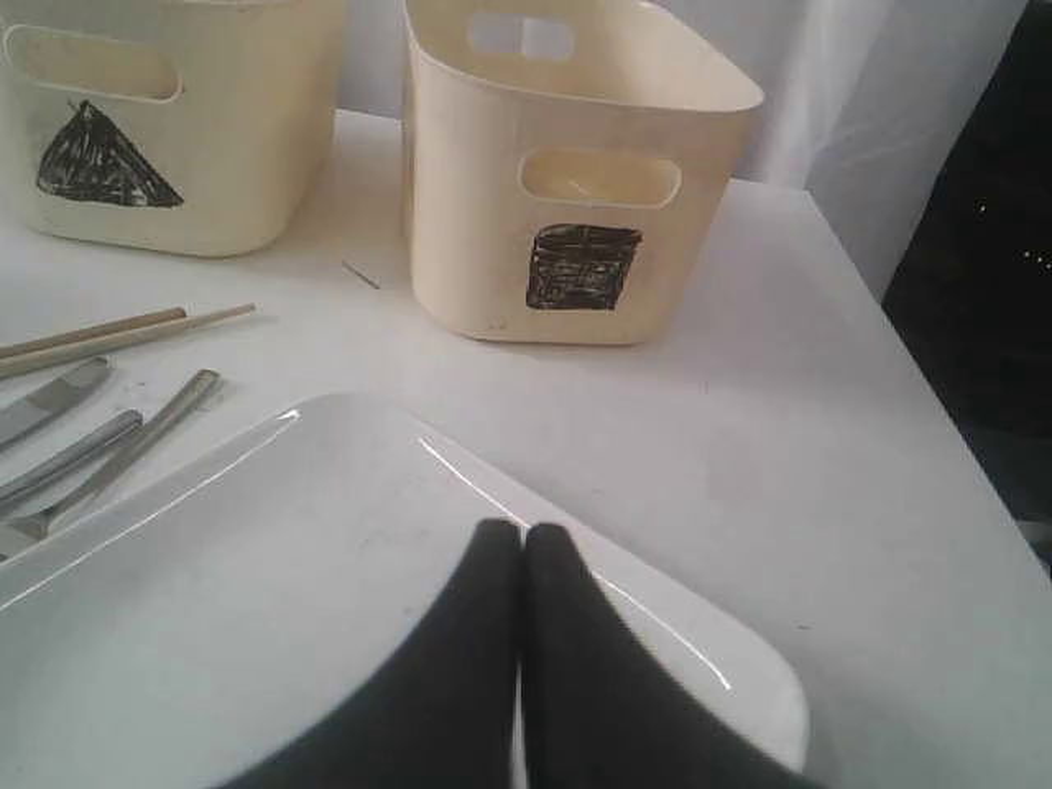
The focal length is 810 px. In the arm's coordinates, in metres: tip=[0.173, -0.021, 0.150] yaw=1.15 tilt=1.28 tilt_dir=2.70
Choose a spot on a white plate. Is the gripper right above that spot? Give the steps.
White plate: at (191, 625)
Going straight down, the gripper lands: below the image
Gap right in the image ≈ -0.093 m
Gap up in the image ≈ 0.087 m
Image right, in the arm's axes = (cos(yaw), sin(yaw)) = (cos(1.15), sin(1.15)) = (0.408, 0.913)
Image up, in the arm's axes = (-sin(yaw), cos(yaw)) = (-0.913, 0.408)
Move = gap right × image right + gap up × image up = -0.093 × (0.408, 0.913) + 0.087 × (-0.913, 0.408) = (-0.117, -0.049) m
Target = tip + move = (0.173, -0.021) + (-0.117, -0.049) = (0.056, -0.070) m
Length of the move = √((-0.117)² + (-0.049)²) = 0.127 m
Lined up (within 0.02 m)? 0.127 ≥ 0.02, so no
